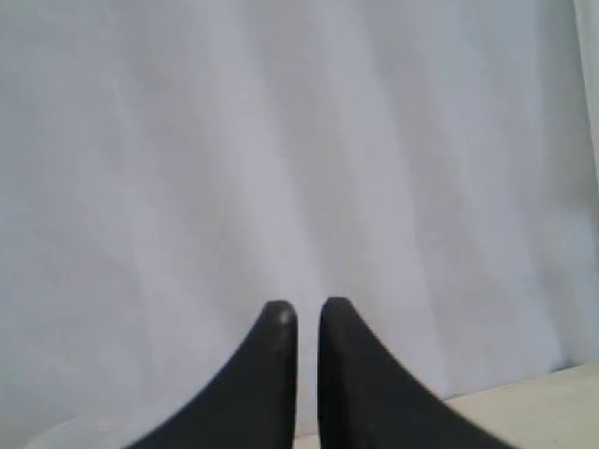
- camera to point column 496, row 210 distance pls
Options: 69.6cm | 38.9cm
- 69.6cm
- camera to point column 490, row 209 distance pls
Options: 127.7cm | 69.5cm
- 69.5cm
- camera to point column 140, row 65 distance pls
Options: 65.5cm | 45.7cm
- 65.5cm
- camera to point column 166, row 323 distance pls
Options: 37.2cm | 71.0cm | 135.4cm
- 71.0cm
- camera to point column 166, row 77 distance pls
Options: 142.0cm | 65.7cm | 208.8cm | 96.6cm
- 65.7cm
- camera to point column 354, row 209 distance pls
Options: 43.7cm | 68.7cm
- 68.7cm
